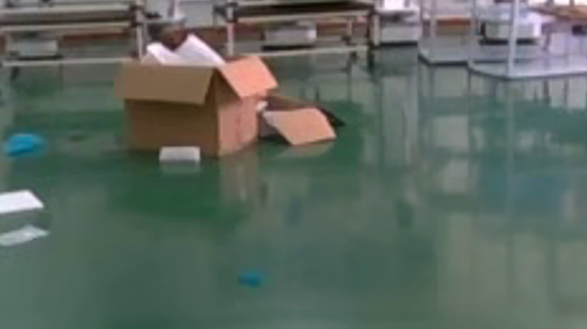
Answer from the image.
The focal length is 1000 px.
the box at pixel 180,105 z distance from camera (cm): 423.8
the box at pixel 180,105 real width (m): 0.346
